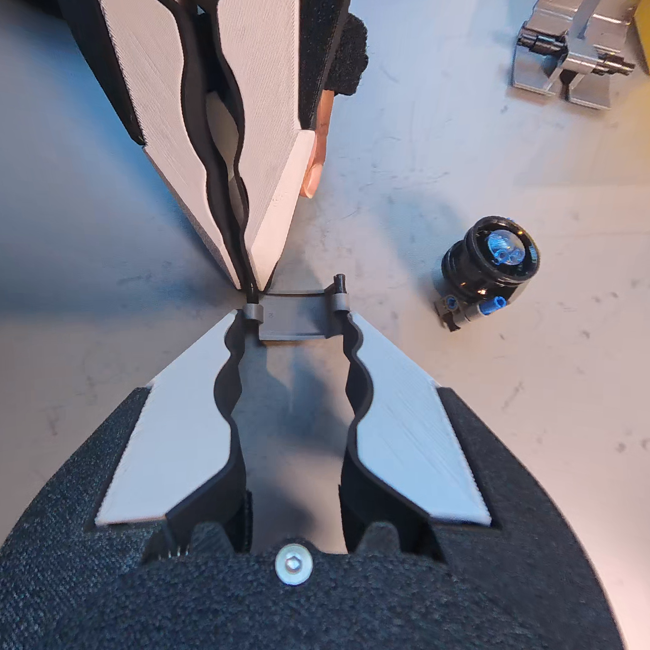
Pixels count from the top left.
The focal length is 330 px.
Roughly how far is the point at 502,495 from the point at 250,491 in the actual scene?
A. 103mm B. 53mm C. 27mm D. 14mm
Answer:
A.
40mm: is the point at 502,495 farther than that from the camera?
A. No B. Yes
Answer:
B.
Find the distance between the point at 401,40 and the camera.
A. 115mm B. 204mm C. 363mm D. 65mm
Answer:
B.
